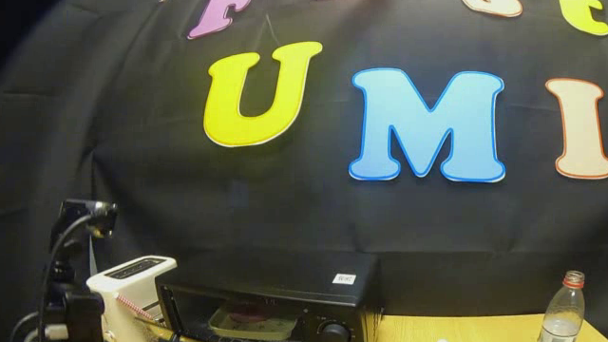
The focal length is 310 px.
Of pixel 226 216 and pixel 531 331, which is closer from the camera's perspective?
pixel 531 331

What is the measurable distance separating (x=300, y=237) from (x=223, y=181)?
9.79 inches

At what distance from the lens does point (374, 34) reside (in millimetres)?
637

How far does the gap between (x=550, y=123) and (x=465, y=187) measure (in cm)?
26.4

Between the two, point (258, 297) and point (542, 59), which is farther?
point (542, 59)

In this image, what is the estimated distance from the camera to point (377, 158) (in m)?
0.601

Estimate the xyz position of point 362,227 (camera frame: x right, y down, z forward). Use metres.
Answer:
(0.120, 0.133, 0.609)

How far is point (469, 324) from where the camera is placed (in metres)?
0.494

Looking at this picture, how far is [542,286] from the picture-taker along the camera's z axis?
1.505 feet

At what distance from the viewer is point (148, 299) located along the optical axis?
498mm

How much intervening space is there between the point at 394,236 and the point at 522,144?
13.85 inches

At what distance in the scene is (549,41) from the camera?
0.506 meters

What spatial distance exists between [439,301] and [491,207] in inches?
10.27

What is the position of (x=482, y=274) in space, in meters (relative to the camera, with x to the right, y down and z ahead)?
(0.366, 0.237, 0.514)

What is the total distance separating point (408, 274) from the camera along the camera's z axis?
56.8cm

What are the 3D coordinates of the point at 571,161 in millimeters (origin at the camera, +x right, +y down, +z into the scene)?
(549, -62, 462)

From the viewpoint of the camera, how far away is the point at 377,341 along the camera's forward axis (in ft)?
1.589

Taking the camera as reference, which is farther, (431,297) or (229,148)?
(229,148)

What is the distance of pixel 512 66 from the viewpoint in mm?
530

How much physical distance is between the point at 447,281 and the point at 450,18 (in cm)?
70.3

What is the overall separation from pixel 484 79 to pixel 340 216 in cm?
45.9
